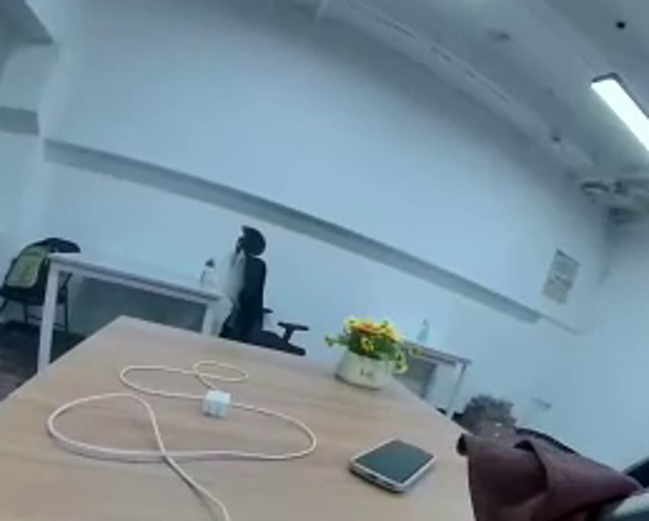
(1) What's the distance to the point at <73, 311> from the camera position? Roughly is fine.
Solution: 2.8m
(2) Estimate the depth separation of the point at <384, 199> relative to the cloth located at <534, 502>. Roughly is fine.
Solution: 3.2m
(3) From this vantage point, how far off is the point at <612, 404>? Roughly is fine.
Solution: 3.1m
